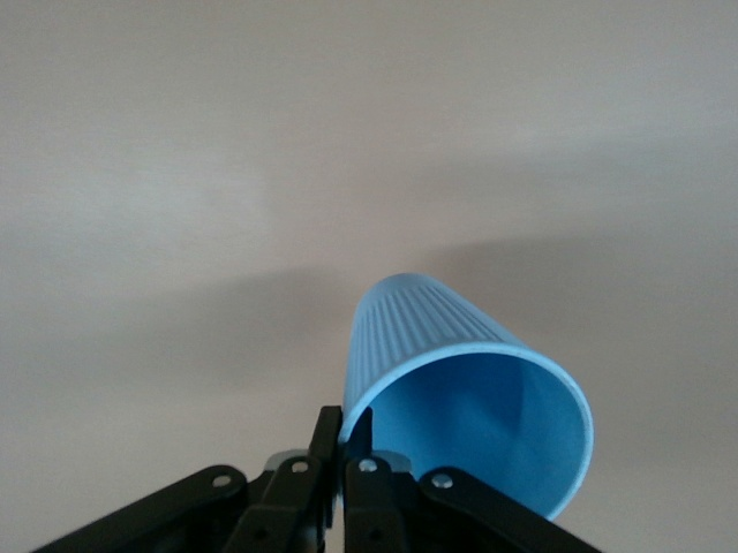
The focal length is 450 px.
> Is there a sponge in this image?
No
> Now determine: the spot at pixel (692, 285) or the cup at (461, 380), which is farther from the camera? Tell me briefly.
That would be the spot at pixel (692, 285).
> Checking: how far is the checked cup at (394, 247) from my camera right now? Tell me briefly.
I don't see a checked cup.
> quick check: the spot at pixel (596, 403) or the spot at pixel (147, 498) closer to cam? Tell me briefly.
The spot at pixel (147, 498), it seems.
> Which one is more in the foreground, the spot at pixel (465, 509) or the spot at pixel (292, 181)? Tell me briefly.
Pretty sure it's the spot at pixel (465, 509).
